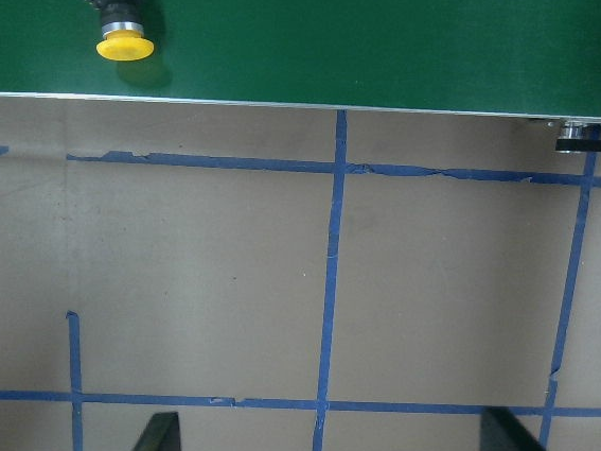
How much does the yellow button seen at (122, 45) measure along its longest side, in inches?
I make the yellow button seen at (122, 45) about 1.5 in.
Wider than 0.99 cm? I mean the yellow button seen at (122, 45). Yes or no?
yes
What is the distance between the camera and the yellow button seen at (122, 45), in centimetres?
About 34.3 cm from the camera.
